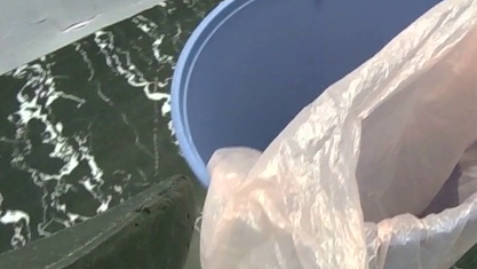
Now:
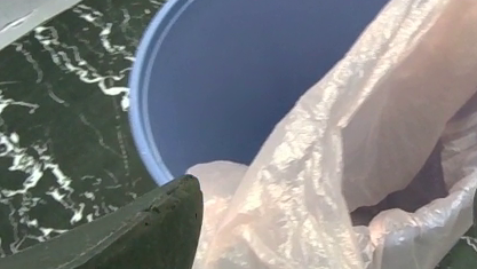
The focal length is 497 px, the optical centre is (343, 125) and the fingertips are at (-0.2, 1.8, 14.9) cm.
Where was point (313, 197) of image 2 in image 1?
[328, 174]
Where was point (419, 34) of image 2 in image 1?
[445, 47]
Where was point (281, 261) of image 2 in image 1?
[290, 226]
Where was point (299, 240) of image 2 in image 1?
[309, 212]
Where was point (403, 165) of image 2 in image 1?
[420, 186]
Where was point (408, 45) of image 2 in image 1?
[435, 55]
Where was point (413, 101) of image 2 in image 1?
[435, 120]
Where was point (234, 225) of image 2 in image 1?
[251, 189]
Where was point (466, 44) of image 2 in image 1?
out of view
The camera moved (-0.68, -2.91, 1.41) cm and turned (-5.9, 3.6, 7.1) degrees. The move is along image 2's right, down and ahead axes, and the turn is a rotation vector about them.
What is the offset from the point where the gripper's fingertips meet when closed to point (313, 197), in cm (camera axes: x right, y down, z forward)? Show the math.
In image 1: (328, 174)
Lens distortion: small
With the camera's turn undone = (328, 174) rotated by (5.9, -3.6, -7.1) degrees = (300, 126)
Shift in y = 126 − 197 = -71 px
Pixels from centre = 126 − 125 = 1 px
Depth = (focal length × move down − pixels from centre × move ahead) / shift = (497 × (-2.91) − 1 × 1.41) / (-71) = (-1446.27 − 1.41) / (-71) = -1447.68 / (-71) = 20.4 cm
Right of the camera = (x − centre x) × depth / focal length = (313 − 343) × 20.4 / 497 = -1.2 cm
Down from the camera = (y − centre y) × depth / focal length = (197 − 125) × 20.4 / 497 = 3.0 cm
From the fingertips = (right, down, depth) − fingertips = (-1.2, 3.0, 20.4) − (-0.2, 1.8, 14.9) = (-1.0, 1.2, 5.5) cm
Would the fingertips close on that exact spot? no
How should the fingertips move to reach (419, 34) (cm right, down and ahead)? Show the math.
In image 1: (445, 47)
Lens distortion: small
With the camera's turn undone = (445, 47) rotated by (5.9, -3.6, -7.1) degrees = (401, -16)
Shift in y = -16 − 34 = -50 px
Pixels from centre = -16 − 125 = -141 px
Depth = (focal length × move down − pixels from centre × move ahead) / shift = (497 × (-2.91) − (-141) × 1.41) / (-50) = (-1446.27 − (-198.81)) / (-50) = -1247.46 / (-50) = 24.9 cm
Right of the camera = (x − centre x) × depth / focal length = (419 − 343) × 24.9 / 497 = 3.8 cm
Down from the camera = (y − centre y) × depth / focal length = (34 − 125) × 24.9 / 497 = -4.6 cm
From the fingertips = (right, down, depth) − fingertips = (3.8, -4.6, 24.9) − (-0.2, 1.8, 14.9) = (4.0, -6.4, 10.0) cm
Would the fingertips close on that exact spot? no
